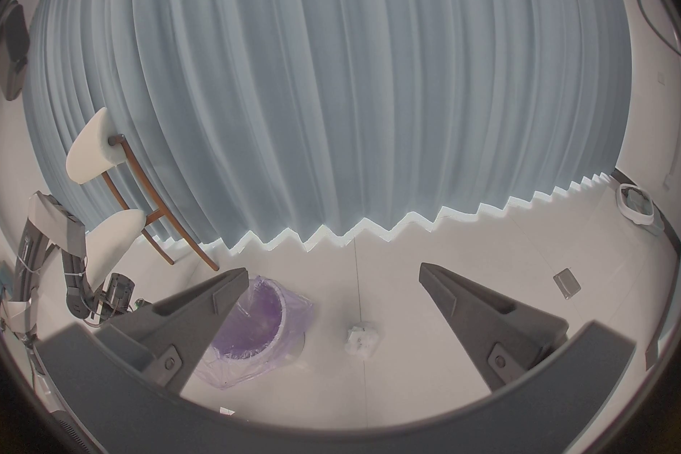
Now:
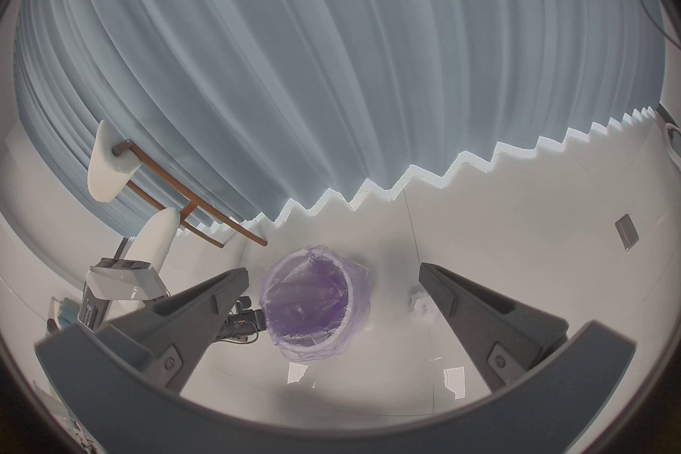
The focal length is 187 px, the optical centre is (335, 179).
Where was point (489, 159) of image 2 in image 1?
[433, 220]
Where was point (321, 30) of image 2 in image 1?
[307, 96]
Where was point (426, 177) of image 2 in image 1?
[375, 229]
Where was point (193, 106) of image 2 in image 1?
[185, 125]
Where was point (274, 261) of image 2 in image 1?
hidden
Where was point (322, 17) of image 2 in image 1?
[310, 87]
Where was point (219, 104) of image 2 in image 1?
[210, 131]
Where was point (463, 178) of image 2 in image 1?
[409, 235]
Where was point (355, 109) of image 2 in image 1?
[321, 163]
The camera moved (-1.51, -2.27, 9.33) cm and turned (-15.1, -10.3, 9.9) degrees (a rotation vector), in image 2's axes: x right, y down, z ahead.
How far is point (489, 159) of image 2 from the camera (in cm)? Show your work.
Match in image 1: (433, 220)
Lens distortion: too large to triangulate
Depth by eye ≈ 57.1 cm
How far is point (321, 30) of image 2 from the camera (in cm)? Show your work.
Match in image 1: (307, 96)
Lens distortion: too large to triangulate
Depth by eye ≈ 35.1 cm
